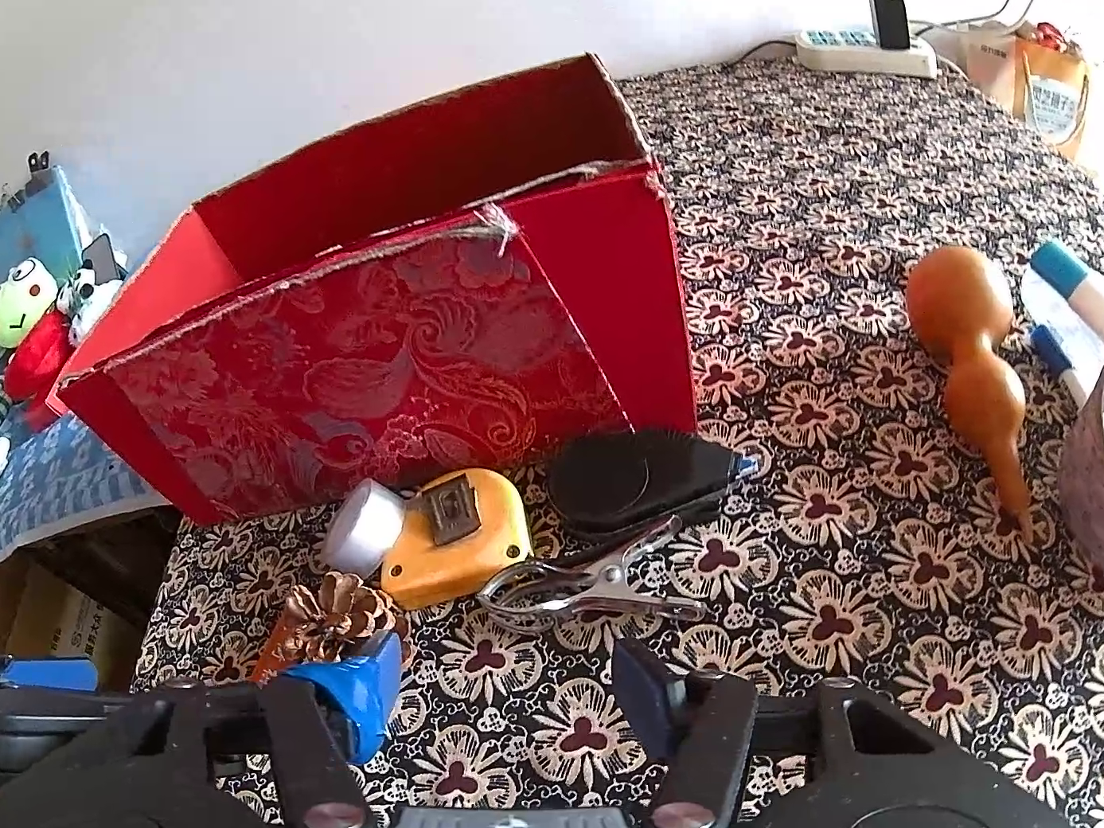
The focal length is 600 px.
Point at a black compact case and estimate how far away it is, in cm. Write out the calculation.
Location: (634, 478)
Edges: (552, 500), (728, 449)
Apparent span = sqrt((728 - 552)^2 + (500 - 449)^2) = 183 px
True span: about 7.5 cm
Distance = focal length * true span / apparent span = 600 * 7.5 / 183 = 24.6 cm
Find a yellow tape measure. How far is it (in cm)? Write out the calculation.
Location: (459, 533)
Edges: (386, 555), (525, 515)
Apparent span = sqrt((525 - 386)^2 + (555 - 515)^2) = 145 px
True span: about 6.0 cm
Distance = focal length * true span / apparent span = 600 * 6.0 / 145 = 24.8 cm
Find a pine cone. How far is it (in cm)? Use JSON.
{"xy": [340, 619], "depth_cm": 20.8}
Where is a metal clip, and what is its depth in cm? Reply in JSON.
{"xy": [587, 591], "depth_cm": 21.1}
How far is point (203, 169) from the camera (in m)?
0.64
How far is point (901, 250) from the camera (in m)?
0.28
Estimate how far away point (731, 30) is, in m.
0.50
